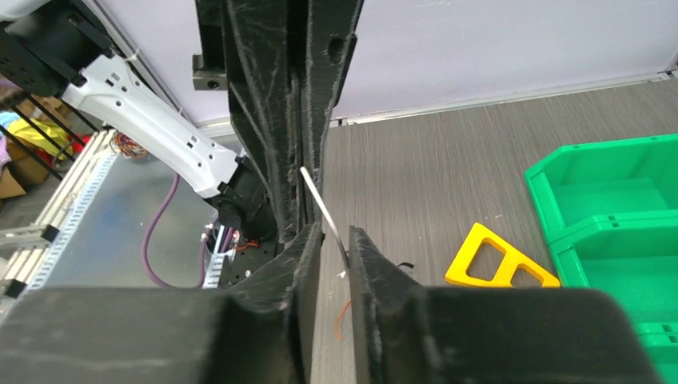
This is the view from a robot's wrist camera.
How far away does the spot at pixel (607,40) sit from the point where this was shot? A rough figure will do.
61cm
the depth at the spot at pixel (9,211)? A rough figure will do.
211cm
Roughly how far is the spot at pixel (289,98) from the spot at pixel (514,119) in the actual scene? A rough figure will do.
59cm
